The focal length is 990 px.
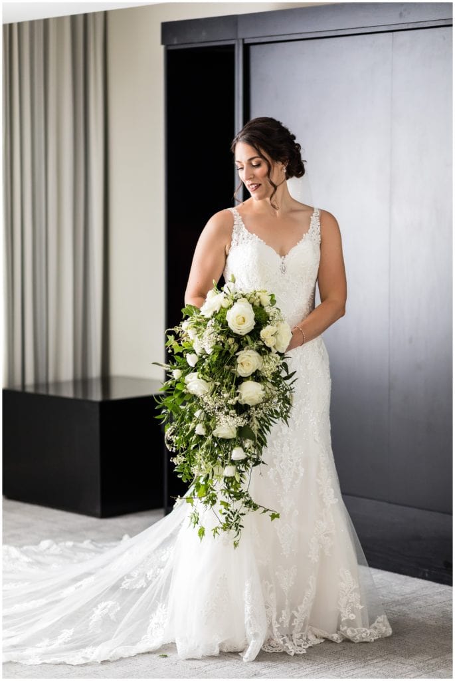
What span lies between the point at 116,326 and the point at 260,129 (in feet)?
10.7

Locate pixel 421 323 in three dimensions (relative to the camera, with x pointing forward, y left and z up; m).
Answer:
(4.46, -0.88, 0.08)

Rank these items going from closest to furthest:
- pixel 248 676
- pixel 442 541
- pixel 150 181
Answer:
1. pixel 248 676
2. pixel 442 541
3. pixel 150 181

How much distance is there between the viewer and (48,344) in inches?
253

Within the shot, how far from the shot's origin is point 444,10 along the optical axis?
4.21 metres

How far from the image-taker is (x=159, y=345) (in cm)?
638

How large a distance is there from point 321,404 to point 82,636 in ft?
4.00

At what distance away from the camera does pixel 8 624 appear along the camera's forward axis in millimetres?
3652

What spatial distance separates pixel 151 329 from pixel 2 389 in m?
1.04

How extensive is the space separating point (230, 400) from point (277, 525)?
67 cm

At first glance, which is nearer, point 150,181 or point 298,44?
point 298,44

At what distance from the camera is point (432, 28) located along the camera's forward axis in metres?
4.32

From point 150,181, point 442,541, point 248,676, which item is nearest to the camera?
point 248,676

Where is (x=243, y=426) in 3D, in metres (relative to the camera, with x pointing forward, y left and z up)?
(3.27, -0.05, -0.29)

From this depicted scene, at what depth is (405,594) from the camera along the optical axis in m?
4.24

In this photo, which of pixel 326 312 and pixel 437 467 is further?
pixel 437 467

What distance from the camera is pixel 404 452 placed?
4.55m

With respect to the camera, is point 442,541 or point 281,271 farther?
point 442,541

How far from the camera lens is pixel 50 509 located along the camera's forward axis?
227 inches

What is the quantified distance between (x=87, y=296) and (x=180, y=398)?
3410 mm

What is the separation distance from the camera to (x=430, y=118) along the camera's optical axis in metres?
4.38

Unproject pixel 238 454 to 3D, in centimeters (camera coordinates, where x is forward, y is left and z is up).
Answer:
(322, -3, -37)

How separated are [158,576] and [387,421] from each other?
1.43m
